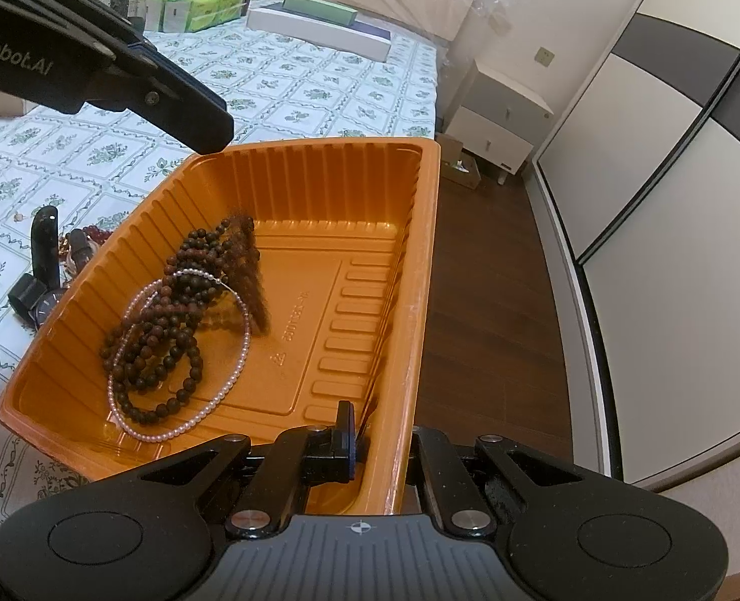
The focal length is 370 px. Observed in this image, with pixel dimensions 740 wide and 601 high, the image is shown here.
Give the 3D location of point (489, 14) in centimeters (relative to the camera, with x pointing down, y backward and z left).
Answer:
(-139.8, -136.2, -58.7)

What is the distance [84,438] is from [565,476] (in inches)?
8.91

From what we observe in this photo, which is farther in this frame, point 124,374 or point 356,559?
point 124,374

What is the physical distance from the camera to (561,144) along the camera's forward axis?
1.637 meters

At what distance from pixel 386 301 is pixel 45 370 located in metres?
0.214

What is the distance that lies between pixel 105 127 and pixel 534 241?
1599 millimetres

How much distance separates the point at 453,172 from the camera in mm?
1596

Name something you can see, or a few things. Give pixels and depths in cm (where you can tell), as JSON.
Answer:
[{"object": "white pearl necklace", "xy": [233, 376]}, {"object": "orange plastic tray", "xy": [417, 286], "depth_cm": 15.8}, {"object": "dark brown bead necklace", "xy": [175, 336]}, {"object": "nightstand", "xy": [502, 120], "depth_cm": 151.3}, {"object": "floral bedsheet", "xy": [110, 140], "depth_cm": 34.1}]

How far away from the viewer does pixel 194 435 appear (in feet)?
0.590

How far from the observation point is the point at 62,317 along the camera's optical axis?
16.3 centimetres

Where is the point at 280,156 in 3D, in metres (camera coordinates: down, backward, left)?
(-0.116, -0.279, 0.071)

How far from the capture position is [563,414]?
1018mm

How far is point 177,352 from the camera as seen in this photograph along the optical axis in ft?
0.691

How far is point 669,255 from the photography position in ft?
2.805

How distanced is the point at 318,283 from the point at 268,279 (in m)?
0.038

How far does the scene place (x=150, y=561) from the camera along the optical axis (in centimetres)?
3.7

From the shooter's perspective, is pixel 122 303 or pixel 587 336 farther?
pixel 587 336
